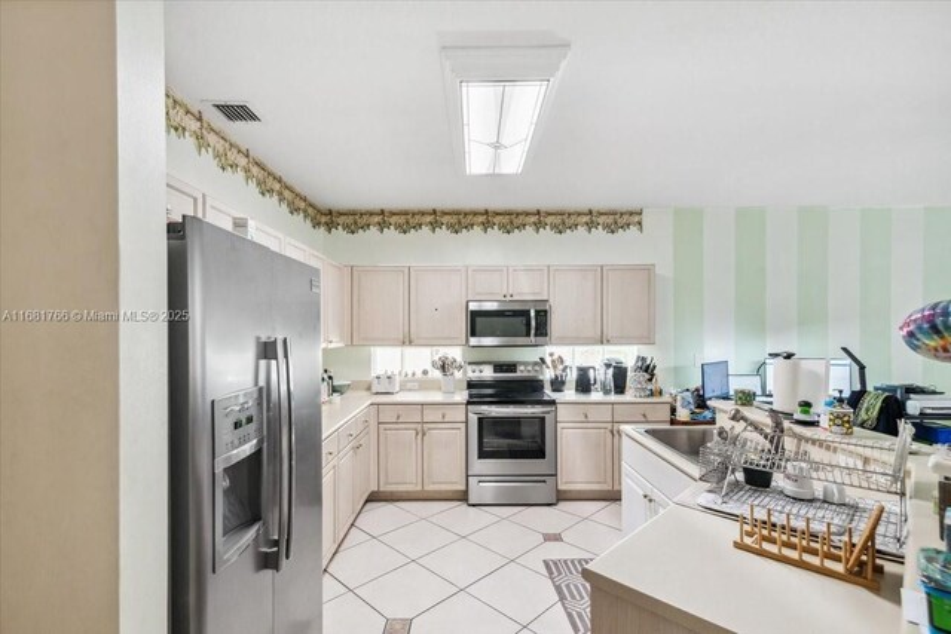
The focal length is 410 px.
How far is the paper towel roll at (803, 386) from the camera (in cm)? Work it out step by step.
Edge pixels: (772, 385), (828, 385)
Actual size ≈ 26.2 cm
Size in the image = 828 − 772 = 56 px
Depth = focal length × actual size ÷ size in the image = 410 × 26.2 ÷ 56 = 191.8 cm
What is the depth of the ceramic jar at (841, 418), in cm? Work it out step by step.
Edge pixels: (840, 402), (840, 435)
Actual size ≈ 13.9 cm
Size in the image = 435 − 402 = 33 px
Depth = focal length × actual size ÷ size in the image = 410 × 13.9 ÷ 33 = 172.7 cm
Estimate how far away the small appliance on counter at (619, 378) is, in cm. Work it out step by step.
Edge pixels: (620, 362), (618, 394)
Actual size ≈ 31.8 cm
Size in the image = √((620 − 618)² + (394 − 362)²) = 32 px
Depth = focal length × actual size ÷ size in the image = 410 × 31.8 ÷ 32 = 407.4 cm
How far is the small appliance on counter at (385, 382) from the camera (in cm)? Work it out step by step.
Edge pixels: (371, 383), (399, 383)
Actual size ≈ 28.0 cm
Size in the image = 399 − 371 = 28 px
Depth = focal length × actual size ÷ size in the image = 410 × 28.0 ÷ 28 = 410.0 cm
